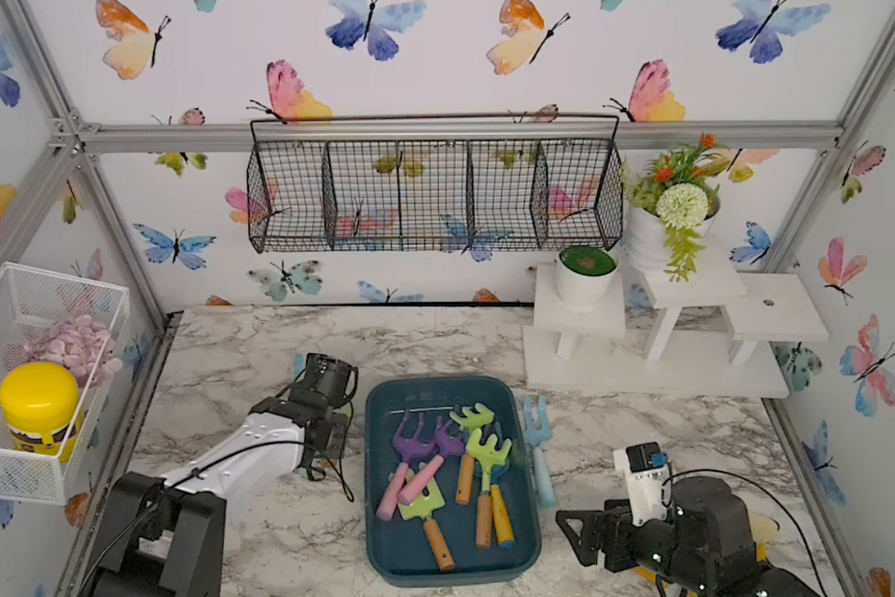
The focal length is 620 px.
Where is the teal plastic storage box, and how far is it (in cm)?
(402, 552), 91.6 cm
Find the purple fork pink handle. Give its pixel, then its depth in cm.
(408, 449), 103.4 cm
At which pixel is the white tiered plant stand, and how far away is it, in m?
(698, 336), 1.215 m
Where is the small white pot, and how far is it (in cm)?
(588, 270), 97.3 cm
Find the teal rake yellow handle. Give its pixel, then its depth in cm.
(504, 531), 92.8 cm
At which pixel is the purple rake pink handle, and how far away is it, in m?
(448, 442), 1.039 m
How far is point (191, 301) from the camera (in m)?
1.255
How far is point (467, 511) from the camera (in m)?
0.956
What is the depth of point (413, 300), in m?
1.285
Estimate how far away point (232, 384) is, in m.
1.136
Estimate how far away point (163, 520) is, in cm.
52.4
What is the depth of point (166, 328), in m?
1.247
